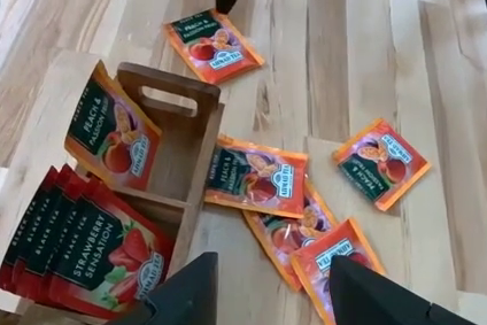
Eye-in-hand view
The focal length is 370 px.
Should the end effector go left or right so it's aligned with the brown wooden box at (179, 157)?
Left

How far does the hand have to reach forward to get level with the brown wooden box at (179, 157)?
0.189 meters

